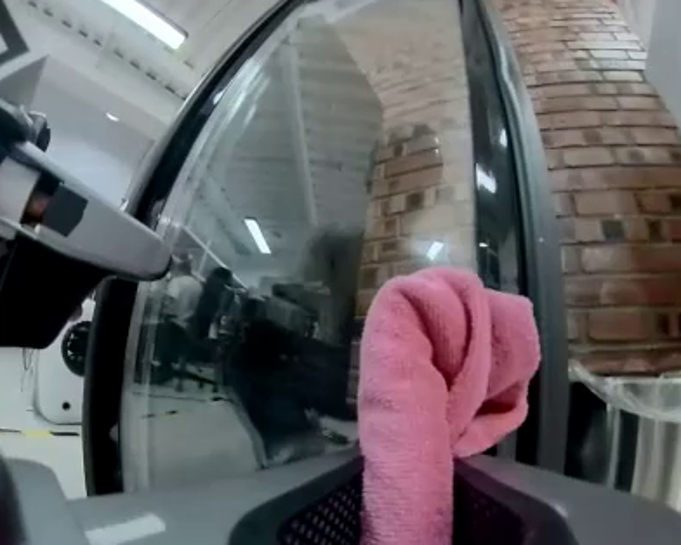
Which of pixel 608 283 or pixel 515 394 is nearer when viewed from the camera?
pixel 515 394

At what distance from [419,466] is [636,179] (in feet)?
2.105

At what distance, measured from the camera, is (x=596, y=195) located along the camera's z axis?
0.349 m

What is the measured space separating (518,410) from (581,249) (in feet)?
1.466

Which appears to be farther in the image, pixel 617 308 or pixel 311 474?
pixel 617 308

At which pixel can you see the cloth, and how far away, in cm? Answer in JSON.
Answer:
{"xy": [435, 391], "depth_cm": 7.9}

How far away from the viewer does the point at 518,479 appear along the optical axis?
4.8 cm

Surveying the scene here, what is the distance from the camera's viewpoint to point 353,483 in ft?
0.238

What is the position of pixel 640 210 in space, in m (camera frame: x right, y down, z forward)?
(0.529, -0.147, 0.287)

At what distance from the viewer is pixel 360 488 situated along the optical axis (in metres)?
0.074

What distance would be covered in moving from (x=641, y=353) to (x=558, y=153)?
435mm

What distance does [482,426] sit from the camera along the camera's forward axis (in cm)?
8.0

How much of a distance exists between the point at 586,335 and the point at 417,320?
422 millimetres

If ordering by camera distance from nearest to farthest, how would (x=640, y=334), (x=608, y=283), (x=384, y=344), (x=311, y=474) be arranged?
(x=311, y=474), (x=384, y=344), (x=640, y=334), (x=608, y=283)

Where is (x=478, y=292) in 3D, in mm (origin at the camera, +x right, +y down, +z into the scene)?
(52, 7, 90)

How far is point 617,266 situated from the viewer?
0.292 m

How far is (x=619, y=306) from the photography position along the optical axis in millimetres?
272

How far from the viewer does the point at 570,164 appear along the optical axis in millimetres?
399
